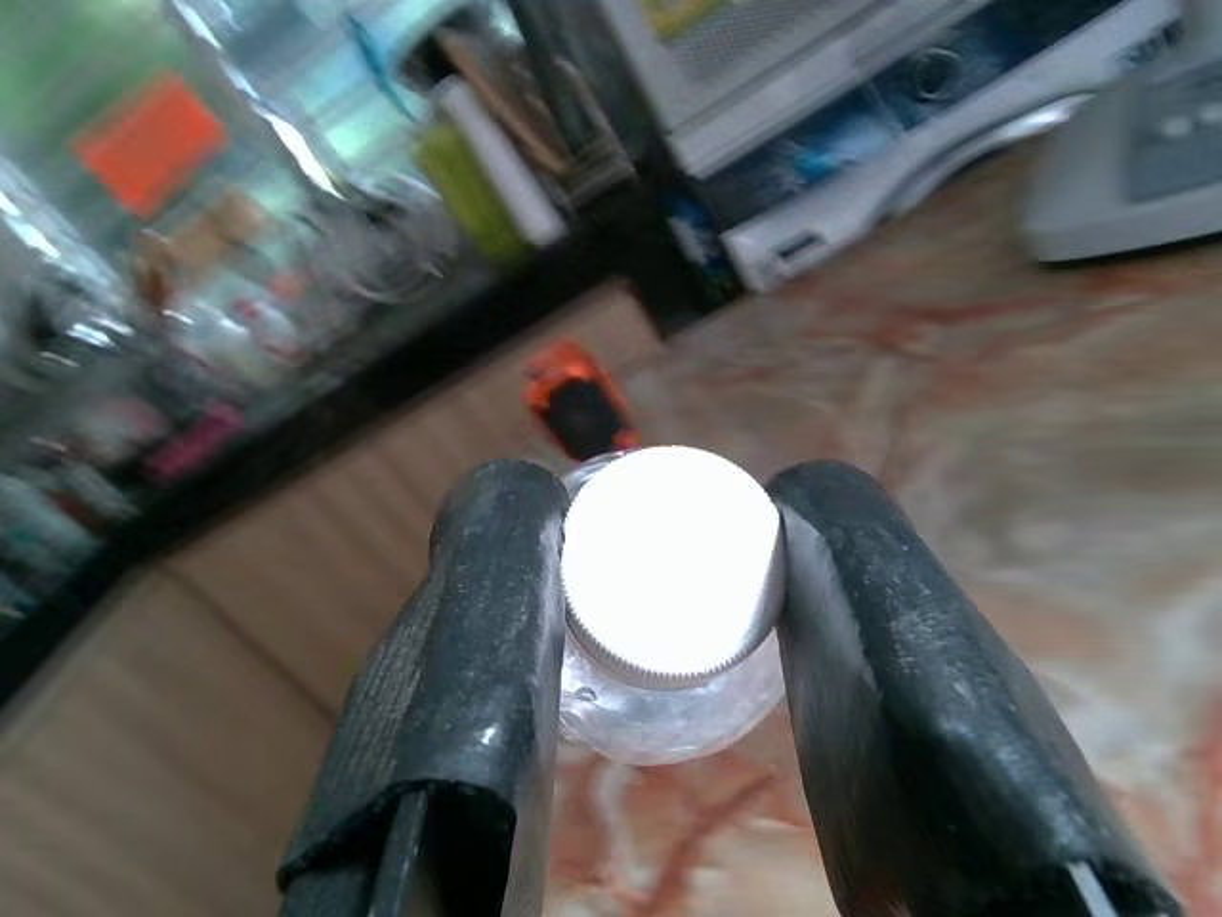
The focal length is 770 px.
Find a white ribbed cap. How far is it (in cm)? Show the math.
Location: (673, 568)
Opposite edges: (672, 447), (672, 684)
Size in pixels = 684 - 447 = 237 px
Physical size: about 2.9 cm
Depth = focal length * physical size / size in pixels = 770 * 2.9 / 237 = 9.4 cm
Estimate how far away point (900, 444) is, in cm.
44.5
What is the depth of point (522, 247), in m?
1.09
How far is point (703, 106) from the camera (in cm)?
86.5
